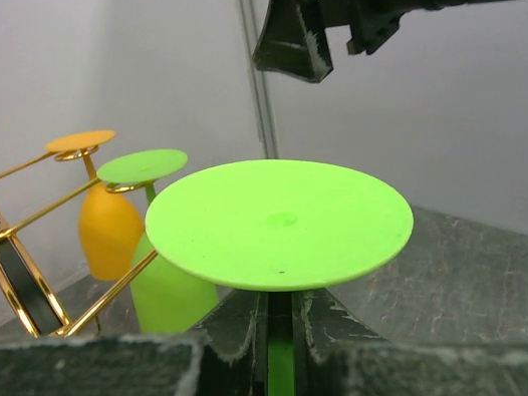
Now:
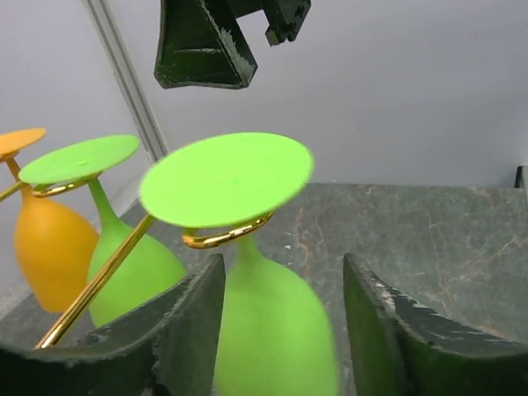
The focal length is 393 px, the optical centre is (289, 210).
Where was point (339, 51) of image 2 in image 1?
[456, 84]
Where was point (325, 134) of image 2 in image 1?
[425, 159]
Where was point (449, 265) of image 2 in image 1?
[513, 314]
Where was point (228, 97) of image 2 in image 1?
[341, 108]
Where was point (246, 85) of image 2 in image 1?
moved
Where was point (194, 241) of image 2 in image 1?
moved
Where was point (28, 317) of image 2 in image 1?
hidden
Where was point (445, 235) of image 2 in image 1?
[519, 285]
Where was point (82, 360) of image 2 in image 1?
on the gripper
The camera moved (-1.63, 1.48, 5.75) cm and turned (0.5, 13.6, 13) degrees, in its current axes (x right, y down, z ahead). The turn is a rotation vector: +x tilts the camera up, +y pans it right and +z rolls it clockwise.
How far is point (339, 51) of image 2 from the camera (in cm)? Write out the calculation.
Same point in image 1: (456, 84)
Lens distortion: small
Without the rotation = (456, 84) rotated by (-0.5, -13.6, -13) degrees = (325, 73)
Parallax in y = 73 - 51 = 22 px
Pixels from centre = 73 - 210 = -137 px
Depth = (focal length * move down - pixels from centre * move ahead) / parallax = (393 * 1.48 - (-137) * 5.75) / 22 = (581.64 - (-787.75)) / 22 = 1369.39 / 22 = 62.2 cm
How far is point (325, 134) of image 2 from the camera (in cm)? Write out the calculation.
Same point in image 1: (425, 159)
Lens distortion: small
Without the rotation = (425, 159) rotated by (-0.5, -13.6, -13) degrees = (314, 147)
Parallax in y = 147 - 134 = 13 px
Pixels from centre = 147 - 210 = -63 px
Depth = (focal length * move down - pixels from centre * move ahead) / parallax = (393 * 1.48 - (-63) * 5.75) / 13 = (581.64 - (-362.25)) / 13 = 943.89 / 13 = 72.6 cm
